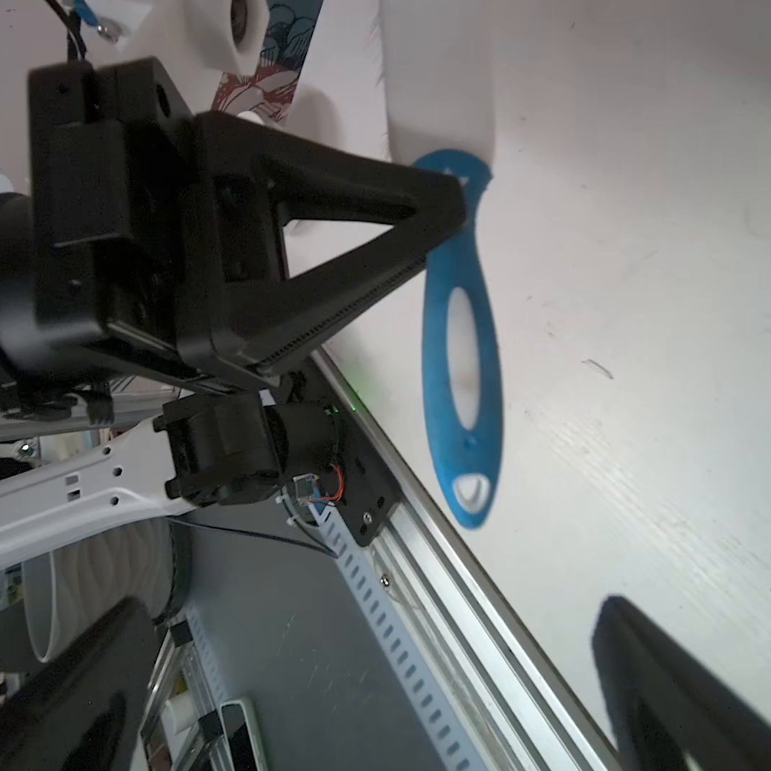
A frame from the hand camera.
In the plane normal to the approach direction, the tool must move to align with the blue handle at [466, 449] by 1.0 in to the right and 0.1 in up.
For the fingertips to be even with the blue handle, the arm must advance 1.9 in.
